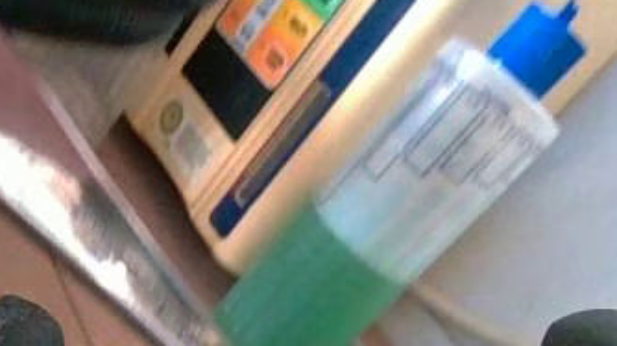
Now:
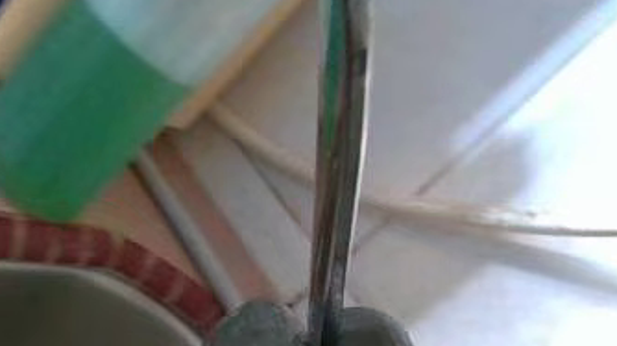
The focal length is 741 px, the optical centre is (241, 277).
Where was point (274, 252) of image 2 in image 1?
out of view
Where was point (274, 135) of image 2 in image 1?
[462, 306]
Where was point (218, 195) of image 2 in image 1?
out of view
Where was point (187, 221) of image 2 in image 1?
out of view
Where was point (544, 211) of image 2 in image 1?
out of view
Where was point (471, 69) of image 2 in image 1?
out of view
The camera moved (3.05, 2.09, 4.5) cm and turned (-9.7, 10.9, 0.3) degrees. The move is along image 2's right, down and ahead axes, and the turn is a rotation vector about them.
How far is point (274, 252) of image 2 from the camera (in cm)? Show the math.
Match in image 1: out of view, so can't triangulate
Estimated depth ≈ 44.3 cm
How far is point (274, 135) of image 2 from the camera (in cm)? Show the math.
Match in image 1: (462, 306)
Lens distortion: small
Corrected for the turn = (462, 306) rotated by (9.7, -10.9, -0.3) degrees = (316, 180)
Disparity in y = 180 - 135 = 45 px
Pixels from centre = 180 - 277 = -97 px
Depth = (focal length · move down - pixels from centre · move ahead) / disparity = (741 · 2.09 - (-97) · 4.5) / 45 = (1548.69 - (-436.5)) / 45 = 1985.19 / 45 = 44.1 cm
